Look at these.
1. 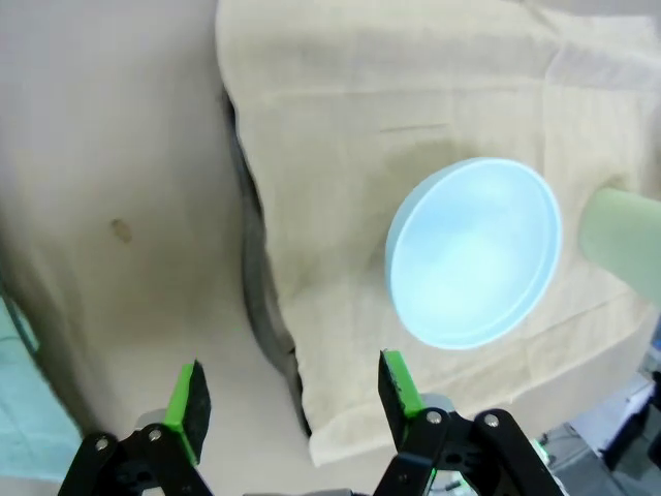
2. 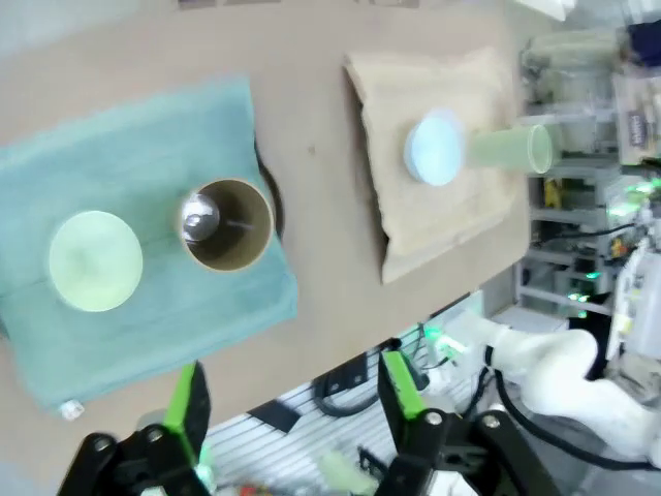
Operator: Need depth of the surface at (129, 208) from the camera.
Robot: 41.9 centimeters
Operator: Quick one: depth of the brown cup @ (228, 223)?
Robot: 47.1 centimeters
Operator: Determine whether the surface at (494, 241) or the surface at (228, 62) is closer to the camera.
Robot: The surface at (228, 62)
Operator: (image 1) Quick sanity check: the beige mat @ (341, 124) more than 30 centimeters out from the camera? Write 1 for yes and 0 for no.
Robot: 0
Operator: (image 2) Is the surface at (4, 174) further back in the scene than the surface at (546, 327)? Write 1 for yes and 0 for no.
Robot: 0
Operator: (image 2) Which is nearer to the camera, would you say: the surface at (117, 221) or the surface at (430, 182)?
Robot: The surface at (117, 221)
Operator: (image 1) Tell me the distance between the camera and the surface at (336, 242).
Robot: 22.3 centimeters
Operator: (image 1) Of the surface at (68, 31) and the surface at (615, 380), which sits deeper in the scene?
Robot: The surface at (615, 380)
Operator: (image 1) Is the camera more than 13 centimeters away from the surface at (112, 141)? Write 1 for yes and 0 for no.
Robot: 1
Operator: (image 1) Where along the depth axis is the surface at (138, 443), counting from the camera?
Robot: 9.0 centimeters
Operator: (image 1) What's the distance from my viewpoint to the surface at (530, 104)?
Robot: 21.6 centimeters
